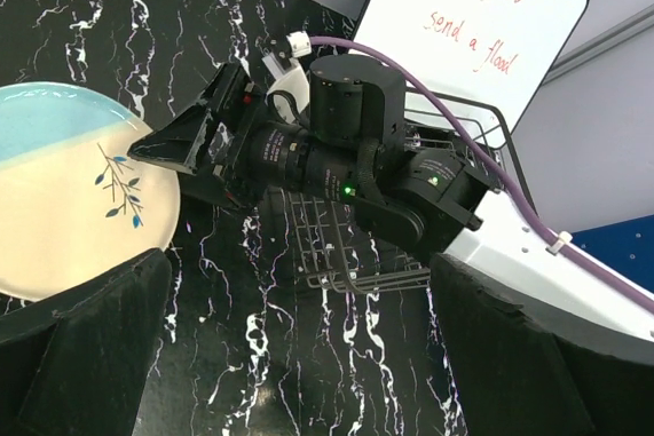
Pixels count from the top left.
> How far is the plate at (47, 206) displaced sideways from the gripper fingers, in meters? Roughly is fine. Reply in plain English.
The TCP must translate sideways to align with the plate at (47, 206), by 0.23 m left.
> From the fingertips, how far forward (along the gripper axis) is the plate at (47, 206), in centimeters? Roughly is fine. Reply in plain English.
Counting only the direction the gripper points, the plate at (47, 206) is ahead of the jaw tips by 17 cm.
